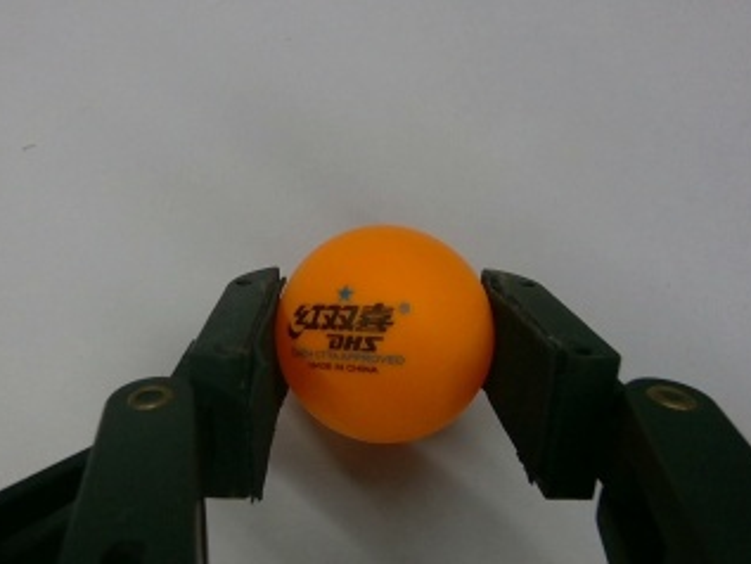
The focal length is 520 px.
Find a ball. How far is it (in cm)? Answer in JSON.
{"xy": [382, 349], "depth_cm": 6.8}
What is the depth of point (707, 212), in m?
0.147
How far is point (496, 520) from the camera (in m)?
0.112
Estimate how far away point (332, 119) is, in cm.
14.6
